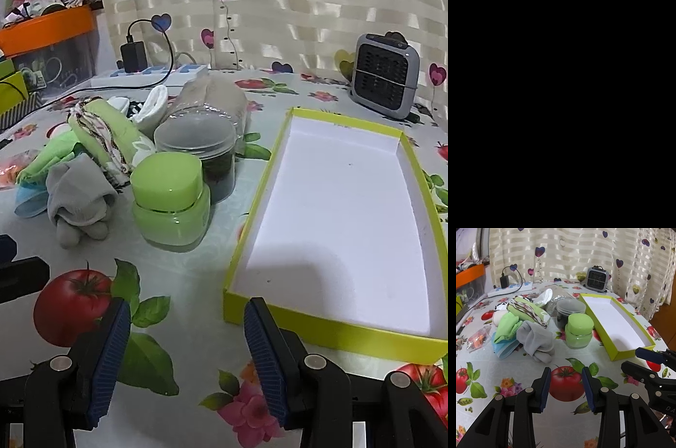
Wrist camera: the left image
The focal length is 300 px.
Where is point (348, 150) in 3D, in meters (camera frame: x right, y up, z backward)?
(0.152, 0.088, -0.333)

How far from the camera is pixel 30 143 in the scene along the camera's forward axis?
397 mm

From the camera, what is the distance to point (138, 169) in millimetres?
202

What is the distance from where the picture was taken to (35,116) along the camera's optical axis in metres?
0.511

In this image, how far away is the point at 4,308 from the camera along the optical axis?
0.181 metres

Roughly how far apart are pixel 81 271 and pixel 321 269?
182 millimetres

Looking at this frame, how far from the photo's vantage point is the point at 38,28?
18.19 inches

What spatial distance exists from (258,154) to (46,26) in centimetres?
57.3

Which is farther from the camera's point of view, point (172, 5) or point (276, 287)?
point (172, 5)

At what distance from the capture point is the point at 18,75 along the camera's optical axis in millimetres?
500

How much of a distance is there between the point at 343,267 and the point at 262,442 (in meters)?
0.135

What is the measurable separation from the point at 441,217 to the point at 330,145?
0.157m

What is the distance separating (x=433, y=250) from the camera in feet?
0.635

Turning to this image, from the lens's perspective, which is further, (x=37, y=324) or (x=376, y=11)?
(x=376, y=11)

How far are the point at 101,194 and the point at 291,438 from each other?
0.710 ft

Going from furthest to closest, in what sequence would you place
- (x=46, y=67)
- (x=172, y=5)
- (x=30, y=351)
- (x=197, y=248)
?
(x=46, y=67)
(x=172, y=5)
(x=197, y=248)
(x=30, y=351)

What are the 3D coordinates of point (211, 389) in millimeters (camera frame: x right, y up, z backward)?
(-4, -93, -149)

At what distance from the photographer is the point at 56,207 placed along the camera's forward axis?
207mm

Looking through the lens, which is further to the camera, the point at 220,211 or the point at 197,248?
the point at 220,211

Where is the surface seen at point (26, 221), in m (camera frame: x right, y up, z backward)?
(-0.200, 0.003, -0.256)

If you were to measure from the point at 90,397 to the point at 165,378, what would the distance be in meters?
0.101

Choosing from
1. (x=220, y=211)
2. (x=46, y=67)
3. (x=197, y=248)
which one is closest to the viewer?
(x=197, y=248)

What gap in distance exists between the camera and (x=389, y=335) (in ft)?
0.450
